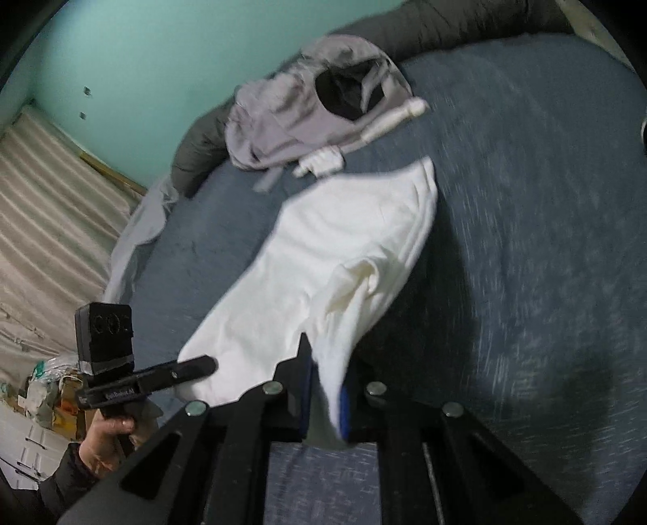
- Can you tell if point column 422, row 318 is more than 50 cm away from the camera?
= No.
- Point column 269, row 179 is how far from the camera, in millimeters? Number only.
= 540
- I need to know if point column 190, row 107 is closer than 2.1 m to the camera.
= Yes.
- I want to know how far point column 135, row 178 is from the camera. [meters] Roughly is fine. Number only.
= 1.42
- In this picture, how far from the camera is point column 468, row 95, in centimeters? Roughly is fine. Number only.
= 29
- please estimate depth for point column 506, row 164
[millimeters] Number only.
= 208
